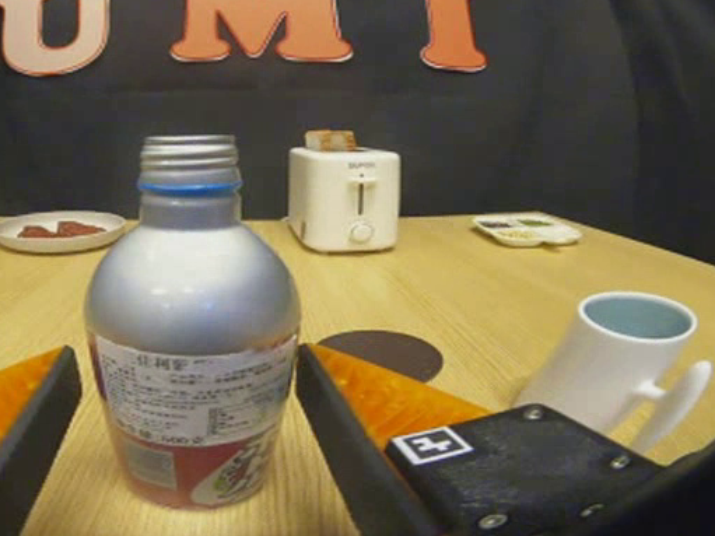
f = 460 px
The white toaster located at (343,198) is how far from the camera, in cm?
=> Around 57 cm.
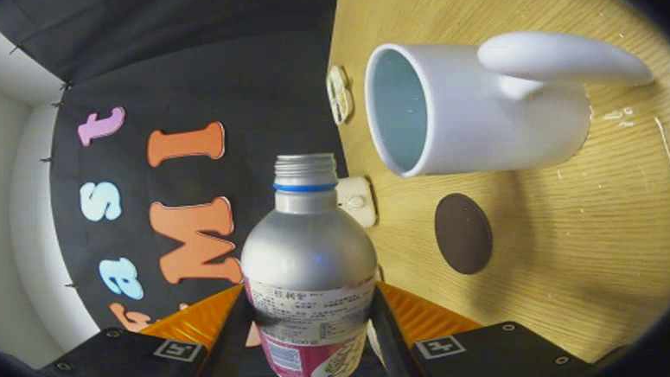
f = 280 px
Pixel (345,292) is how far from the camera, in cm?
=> Around 11 cm.
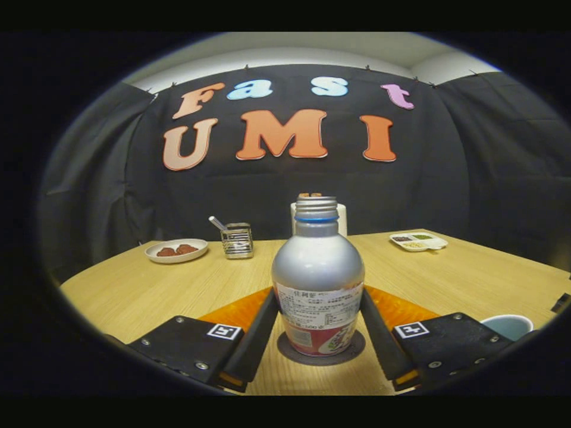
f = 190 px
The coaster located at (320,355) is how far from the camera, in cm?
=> Around 12 cm.
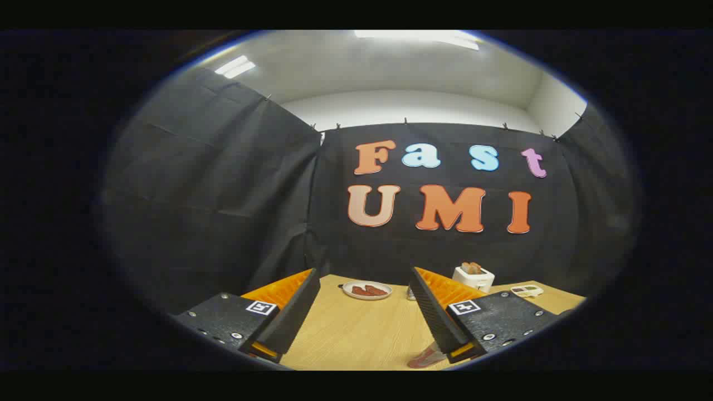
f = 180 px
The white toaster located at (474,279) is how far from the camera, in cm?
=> Around 54 cm.
